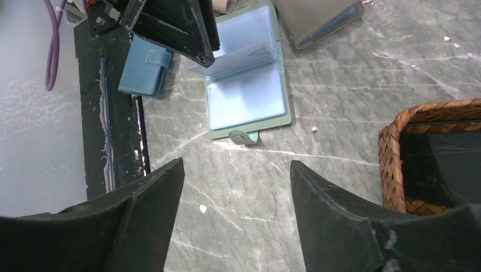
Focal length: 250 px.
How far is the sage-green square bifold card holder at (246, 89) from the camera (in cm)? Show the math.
Physical size ≈ 9.9 cm
Edge pixels: (205, 81), (283, 68)
Size in pixels = sqrt((283 - 205)^2 + (81 - 68)^2) = 79 px
Distance from the camera = focal length * physical size / size in pixels = 250 * 9.9 / 79 = 31.3 cm
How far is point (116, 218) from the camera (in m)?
0.072
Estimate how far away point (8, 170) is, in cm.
46.7
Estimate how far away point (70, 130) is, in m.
0.410
